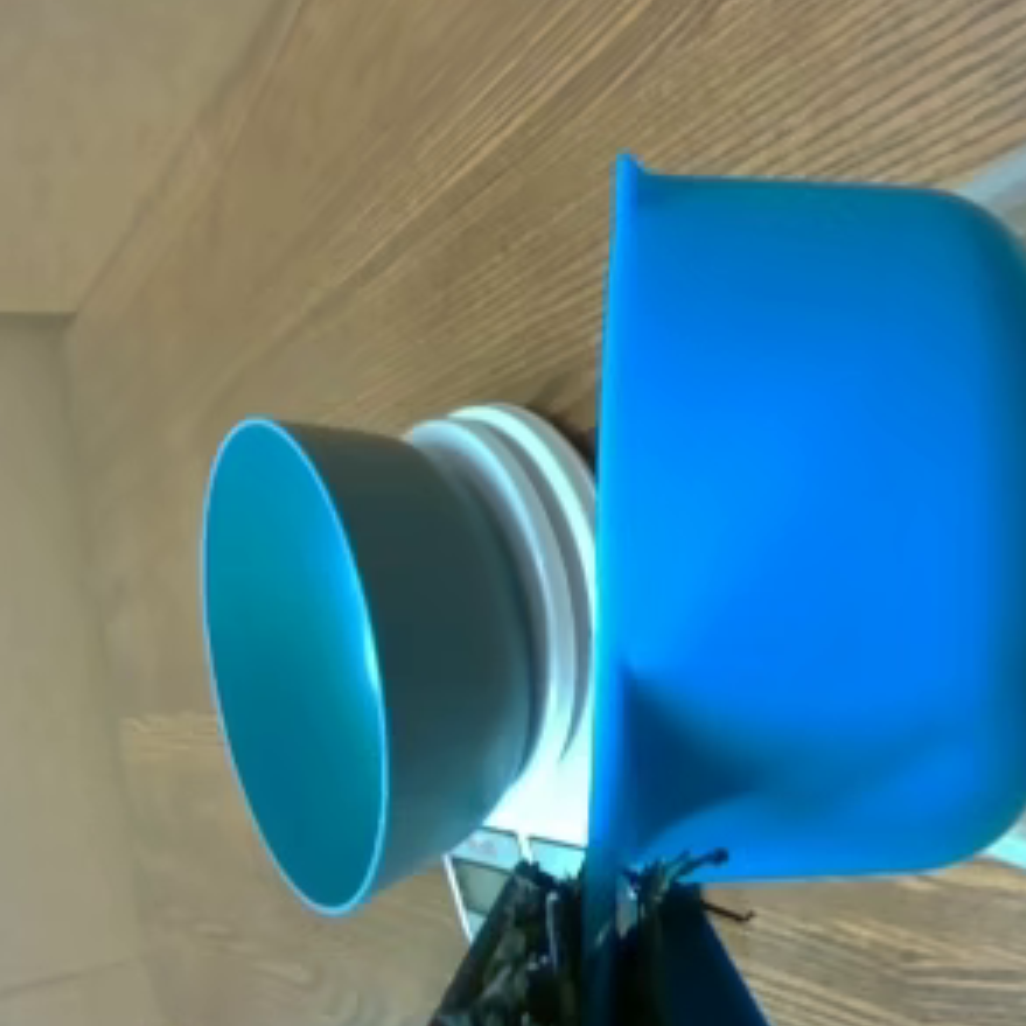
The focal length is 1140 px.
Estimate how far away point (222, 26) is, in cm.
60.8
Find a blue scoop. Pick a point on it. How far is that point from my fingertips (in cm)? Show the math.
Where the fingertips would meet: pixel (625, 937), depth ≈ 9.5 cm
Blue scoop: pixel (842, 414), depth ≈ 9.6 cm
Forward = object depth - fingertip depth = 9.6 - 9.5 = 0.1 cm
Right of the fingertips ≈ 1.8 cm
Down from the fingertips ≈ -4.4 cm
Distance = √(forward² + right² + down²) = √(0.1² + 1.8² + (-4.4)²) = 4.8 cm
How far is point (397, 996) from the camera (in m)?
0.591
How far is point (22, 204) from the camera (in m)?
0.771
